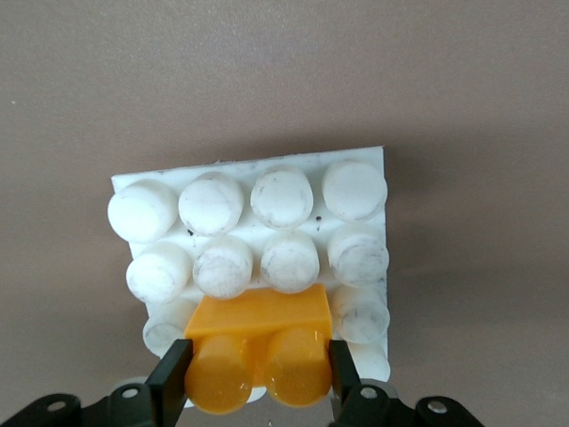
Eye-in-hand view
Say how far the point at (271,51) is from the point at (150,239). Use inches. Answer in a sentence. The distance is about 3.9 inches.
how far away is the point at (516,280) from the camera in this shot
Use inches. Answer in a sentence. The camera is 7.7 inches from the point at (516,280).
Estimate depth: the point at (45,401). Use inches. Tell me briefly. 4.1 inches.
How far does the point at (271,51) lie from the point of view of this shot? Use inches. Tell me briefly. 6.3 inches.
At what distance from the camera does the point at (37,153) appear? Use inches. Answer in a sentence. It's about 6.8 inches away.
Between the point at (217,173) and the point at (516,280), what's the distance? Use inches. Tell me briefly. Roughly 6.6 inches.
